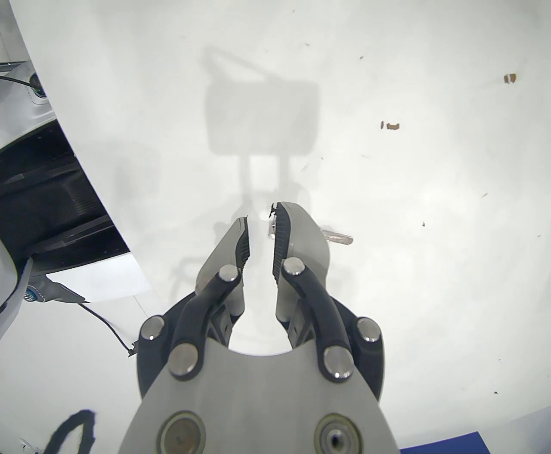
In camera coordinates, the key at pixel column 340, row 237 has a depth of 6.2 inches.
The camera is separated from the point at column 271, row 59 by 4.5 inches.
The depth of the counter at pixel column 387, row 301 is 7.1 inches.
